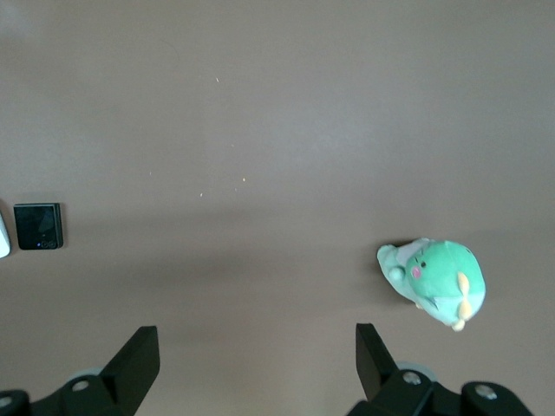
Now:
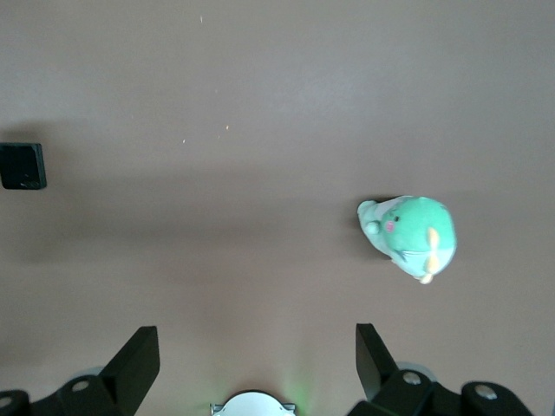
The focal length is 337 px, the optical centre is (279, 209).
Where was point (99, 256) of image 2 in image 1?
[114, 315]
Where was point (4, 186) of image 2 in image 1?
[21, 247]
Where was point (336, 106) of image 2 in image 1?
[349, 154]
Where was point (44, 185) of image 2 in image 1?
[61, 244]
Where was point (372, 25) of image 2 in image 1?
[379, 79]
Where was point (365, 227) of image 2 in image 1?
[388, 273]
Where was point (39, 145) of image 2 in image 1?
[57, 204]
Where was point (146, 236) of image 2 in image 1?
[163, 291]
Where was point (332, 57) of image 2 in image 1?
[343, 109]
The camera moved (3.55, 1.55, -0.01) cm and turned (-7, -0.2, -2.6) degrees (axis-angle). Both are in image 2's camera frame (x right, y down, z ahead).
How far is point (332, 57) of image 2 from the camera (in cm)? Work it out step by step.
Same point in image 1: (343, 109)
Lens distortion: small
Without the rotation = (343, 109) rotated by (7, 0.2, 2.6) degrees = (353, 65)
Disparity in x = 353 - 332 = 21 px
Pixels from centre = 353 - 279 = 74 px
Depth = (focal length * move right - pixels from centre * move ahead) / disparity = (337 * 3.55 - 74 * (-0.01)) / 21 = (1196.35 - (-0.74)) / 21 = 1197.09 / 21 = 57.0 cm
